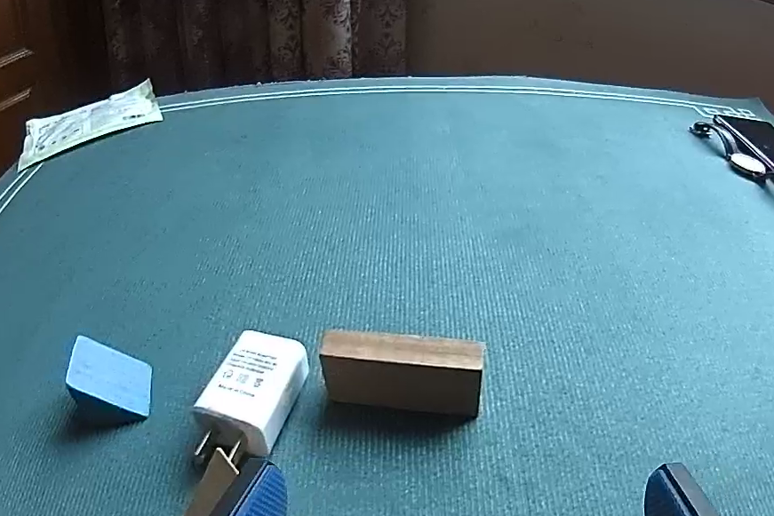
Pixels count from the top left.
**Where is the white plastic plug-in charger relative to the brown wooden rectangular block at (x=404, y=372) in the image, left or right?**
Left.

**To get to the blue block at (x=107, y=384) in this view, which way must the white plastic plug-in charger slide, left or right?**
Left.

